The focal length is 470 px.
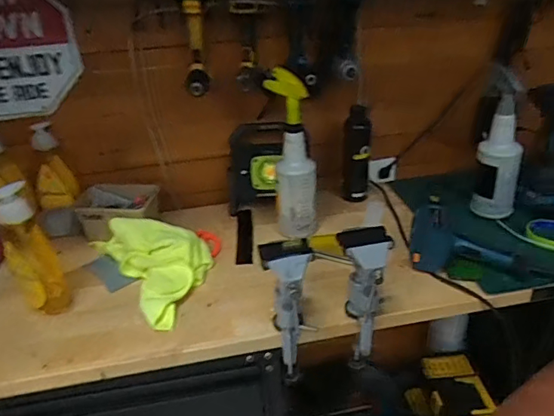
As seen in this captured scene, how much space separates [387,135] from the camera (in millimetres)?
1125

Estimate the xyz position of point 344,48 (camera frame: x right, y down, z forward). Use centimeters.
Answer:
(13.4, -31.8, 94.7)

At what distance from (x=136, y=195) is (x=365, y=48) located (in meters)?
0.60

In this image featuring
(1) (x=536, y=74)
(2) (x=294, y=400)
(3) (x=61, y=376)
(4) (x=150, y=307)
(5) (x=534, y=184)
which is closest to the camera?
(3) (x=61, y=376)

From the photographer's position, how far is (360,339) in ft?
2.55

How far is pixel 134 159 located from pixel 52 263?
1.189ft

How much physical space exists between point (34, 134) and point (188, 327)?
22.15 inches

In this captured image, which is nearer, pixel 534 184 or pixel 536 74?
pixel 534 184

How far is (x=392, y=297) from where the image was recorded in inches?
31.89

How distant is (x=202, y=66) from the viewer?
0.93 metres

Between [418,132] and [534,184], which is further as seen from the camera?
[418,132]

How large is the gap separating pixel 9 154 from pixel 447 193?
96.3 centimetres

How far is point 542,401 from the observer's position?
1.064 ft

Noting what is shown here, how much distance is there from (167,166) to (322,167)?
37.0 centimetres

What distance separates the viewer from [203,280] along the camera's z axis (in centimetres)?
87.5

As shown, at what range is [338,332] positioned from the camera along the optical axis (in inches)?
30.67

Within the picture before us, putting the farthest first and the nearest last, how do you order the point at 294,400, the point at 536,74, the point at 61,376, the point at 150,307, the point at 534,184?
the point at 294,400, the point at 536,74, the point at 534,184, the point at 150,307, the point at 61,376

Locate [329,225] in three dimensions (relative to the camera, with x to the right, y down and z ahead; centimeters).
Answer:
(11.6, 3.9, 103.9)

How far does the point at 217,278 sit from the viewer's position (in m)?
0.89

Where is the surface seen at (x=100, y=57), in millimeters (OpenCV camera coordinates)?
(-367, -312, 986)

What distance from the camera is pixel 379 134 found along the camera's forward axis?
110.9 cm

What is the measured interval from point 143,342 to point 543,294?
687mm

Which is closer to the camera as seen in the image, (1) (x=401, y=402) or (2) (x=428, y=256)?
(2) (x=428, y=256)
